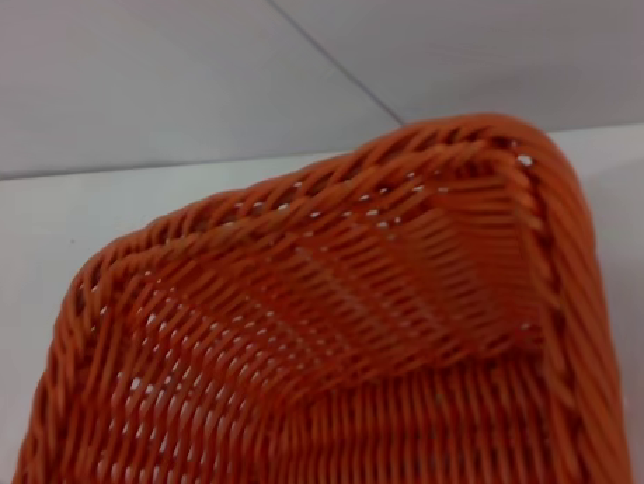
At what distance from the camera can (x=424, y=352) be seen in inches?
12.65

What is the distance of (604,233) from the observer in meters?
0.32

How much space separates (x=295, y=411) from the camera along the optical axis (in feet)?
1.16

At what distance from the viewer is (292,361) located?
347mm

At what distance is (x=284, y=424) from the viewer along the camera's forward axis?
35.4cm

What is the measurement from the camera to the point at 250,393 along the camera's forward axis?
35.1 cm
